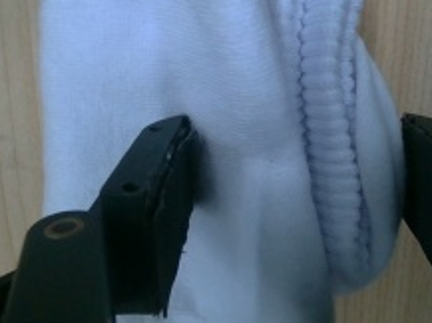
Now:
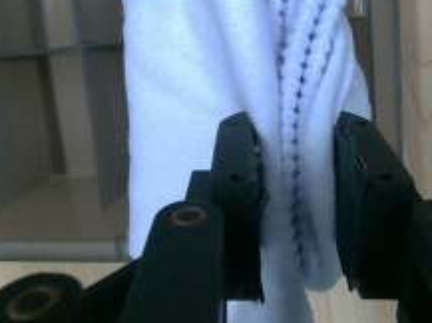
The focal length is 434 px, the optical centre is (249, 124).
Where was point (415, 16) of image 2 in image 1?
out of view
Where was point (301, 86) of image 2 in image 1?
moved
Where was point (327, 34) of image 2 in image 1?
moved
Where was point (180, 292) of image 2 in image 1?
on the gripper
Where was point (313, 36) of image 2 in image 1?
moved
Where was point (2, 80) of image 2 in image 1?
out of view
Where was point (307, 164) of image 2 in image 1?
moved
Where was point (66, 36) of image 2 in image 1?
out of view
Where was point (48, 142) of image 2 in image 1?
out of view
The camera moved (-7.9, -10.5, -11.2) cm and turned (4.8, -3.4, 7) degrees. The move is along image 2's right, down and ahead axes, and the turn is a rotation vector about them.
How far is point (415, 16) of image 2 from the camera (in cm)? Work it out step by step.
Match in image 1: out of view, so can't triangulate
Depth by eye ≈ 20.6 cm
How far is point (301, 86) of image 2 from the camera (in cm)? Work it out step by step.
Match in image 1: it moved, so can't triangulate
Depth by eye ≈ 9.9 cm
